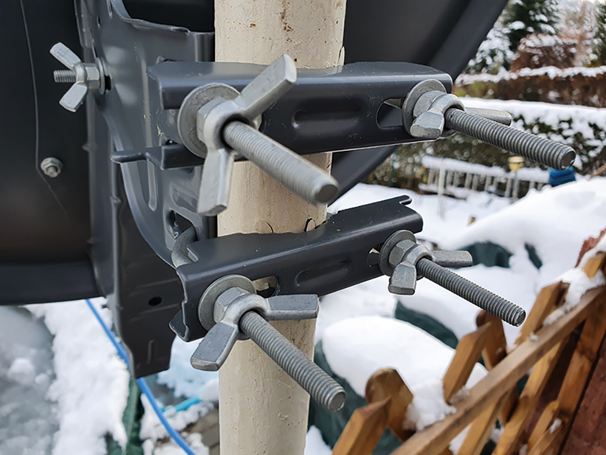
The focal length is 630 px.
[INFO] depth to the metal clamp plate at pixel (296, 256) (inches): 10
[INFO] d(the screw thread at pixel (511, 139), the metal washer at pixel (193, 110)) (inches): 5
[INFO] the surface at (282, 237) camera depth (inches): 10
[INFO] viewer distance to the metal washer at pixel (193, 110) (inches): 8
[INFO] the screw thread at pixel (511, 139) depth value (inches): 9
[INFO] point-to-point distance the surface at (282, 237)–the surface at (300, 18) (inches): 3
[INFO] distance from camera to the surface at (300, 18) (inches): 9
